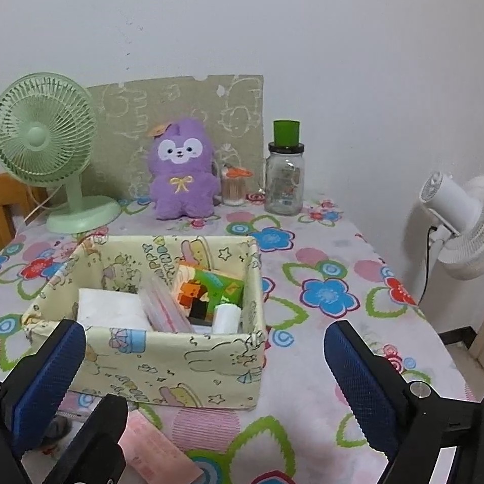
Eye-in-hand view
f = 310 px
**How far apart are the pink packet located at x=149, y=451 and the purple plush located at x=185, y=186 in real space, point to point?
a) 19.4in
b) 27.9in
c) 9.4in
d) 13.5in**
a

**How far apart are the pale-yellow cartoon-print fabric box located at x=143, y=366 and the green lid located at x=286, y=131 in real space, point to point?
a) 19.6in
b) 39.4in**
a

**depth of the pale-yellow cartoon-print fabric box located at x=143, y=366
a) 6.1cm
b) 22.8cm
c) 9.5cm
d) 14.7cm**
b

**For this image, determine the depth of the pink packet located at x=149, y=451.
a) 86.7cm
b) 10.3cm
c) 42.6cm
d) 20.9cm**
d

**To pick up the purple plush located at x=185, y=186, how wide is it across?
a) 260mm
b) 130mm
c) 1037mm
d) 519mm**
b

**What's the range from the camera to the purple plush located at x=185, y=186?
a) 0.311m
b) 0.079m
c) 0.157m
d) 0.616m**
d

